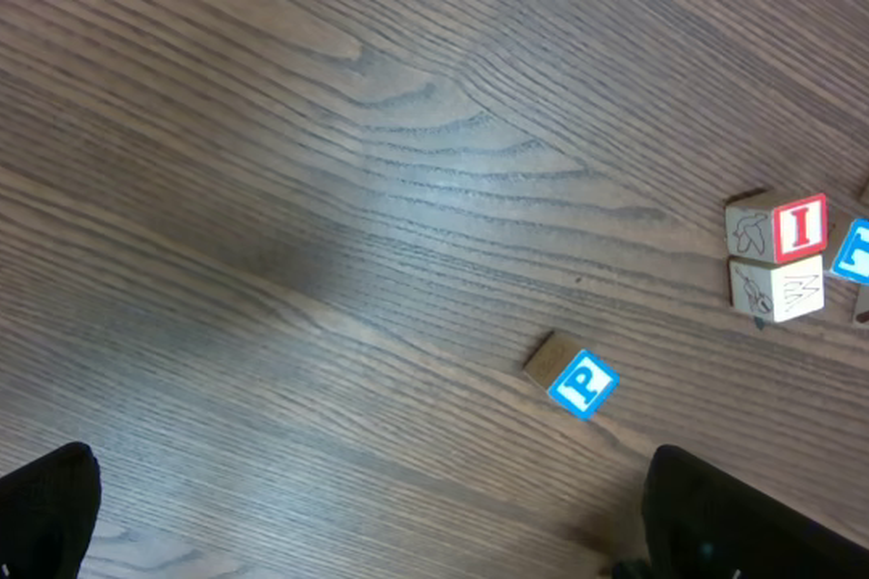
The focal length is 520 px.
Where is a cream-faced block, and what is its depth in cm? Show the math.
Location: (774, 290)
Endpoints: (776, 266), (777, 323)
Size in the image = sqrt((777 - 776)**2 + (323 - 266)**2) = 57 px
Physical size ~ 3.1 cm
Distance = focal length * physical size / size in the image = 520 * 3.1 / 57 = 28.3 cm
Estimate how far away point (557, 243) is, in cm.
28.3
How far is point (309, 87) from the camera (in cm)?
24.8
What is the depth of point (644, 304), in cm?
29.9
